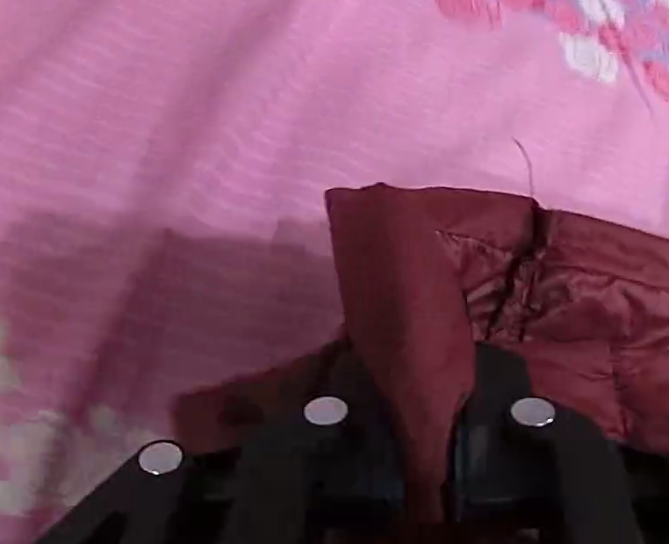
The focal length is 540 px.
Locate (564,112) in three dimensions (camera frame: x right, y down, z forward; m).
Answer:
(0.103, -0.070, 0.219)

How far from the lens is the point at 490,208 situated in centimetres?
14.8

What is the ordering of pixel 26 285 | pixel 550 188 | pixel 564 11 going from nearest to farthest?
pixel 26 285 → pixel 550 188 → pixel 564 11

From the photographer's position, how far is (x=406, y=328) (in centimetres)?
10.0

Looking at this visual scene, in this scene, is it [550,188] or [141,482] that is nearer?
[141,482]

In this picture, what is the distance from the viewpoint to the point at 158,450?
0.267 feet

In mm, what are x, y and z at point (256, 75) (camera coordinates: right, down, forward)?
(-28, -67, 179)

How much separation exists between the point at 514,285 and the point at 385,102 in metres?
0.085

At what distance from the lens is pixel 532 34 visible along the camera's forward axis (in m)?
0.234

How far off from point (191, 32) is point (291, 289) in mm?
100

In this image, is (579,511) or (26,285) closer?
(579,511)

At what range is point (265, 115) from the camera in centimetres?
17.4

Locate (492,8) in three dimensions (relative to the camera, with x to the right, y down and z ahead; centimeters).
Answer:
(7.5, -12.7, 23.3)

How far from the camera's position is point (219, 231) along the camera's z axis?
0.157 metres

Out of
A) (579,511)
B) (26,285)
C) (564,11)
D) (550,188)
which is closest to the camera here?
(579,511)

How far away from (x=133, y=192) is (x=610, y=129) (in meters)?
0.207

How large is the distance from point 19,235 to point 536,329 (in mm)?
153

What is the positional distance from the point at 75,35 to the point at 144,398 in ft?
0.412

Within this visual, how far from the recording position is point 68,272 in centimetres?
14.0

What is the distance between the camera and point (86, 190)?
15.0 centimetres

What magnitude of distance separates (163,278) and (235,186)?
0.036m

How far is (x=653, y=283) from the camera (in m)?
0.148
